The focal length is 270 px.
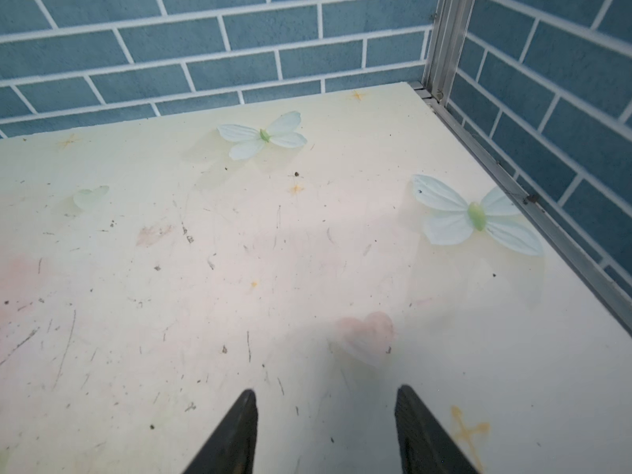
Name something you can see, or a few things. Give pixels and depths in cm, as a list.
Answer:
- side wall [593,123]: 22.9 cm

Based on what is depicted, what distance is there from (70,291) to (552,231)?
0.42 m

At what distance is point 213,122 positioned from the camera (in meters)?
0.36

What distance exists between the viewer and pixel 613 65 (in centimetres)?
21.1

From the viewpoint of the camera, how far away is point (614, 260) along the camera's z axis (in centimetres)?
22.2

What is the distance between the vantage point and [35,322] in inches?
7.45

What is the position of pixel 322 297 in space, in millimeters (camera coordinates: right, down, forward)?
(5, 40, 184)

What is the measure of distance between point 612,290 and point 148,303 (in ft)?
1.20

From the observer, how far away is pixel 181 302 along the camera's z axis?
19.0 centimetres

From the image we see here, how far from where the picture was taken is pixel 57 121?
0.40m

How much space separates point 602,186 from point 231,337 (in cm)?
32.5

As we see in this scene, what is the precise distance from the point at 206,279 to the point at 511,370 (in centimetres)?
20.5

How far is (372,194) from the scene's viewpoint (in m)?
0.25

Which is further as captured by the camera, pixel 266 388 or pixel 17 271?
pixel 17 271

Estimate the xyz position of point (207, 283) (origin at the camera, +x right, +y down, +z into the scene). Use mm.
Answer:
(-80, 33, 199)

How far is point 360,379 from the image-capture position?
150mm

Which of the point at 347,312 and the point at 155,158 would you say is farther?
the point at 155,158

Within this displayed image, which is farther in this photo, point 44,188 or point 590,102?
point 44,188
